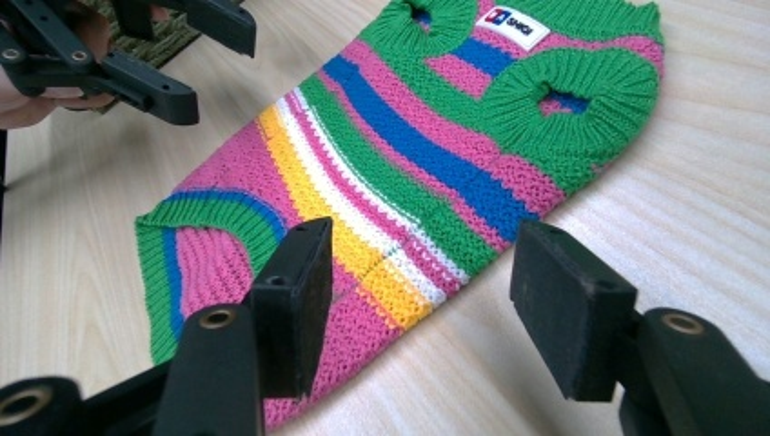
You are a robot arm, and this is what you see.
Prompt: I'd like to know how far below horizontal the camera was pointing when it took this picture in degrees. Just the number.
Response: 54

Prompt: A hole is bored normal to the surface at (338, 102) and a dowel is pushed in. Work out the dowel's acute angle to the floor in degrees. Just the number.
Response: 84

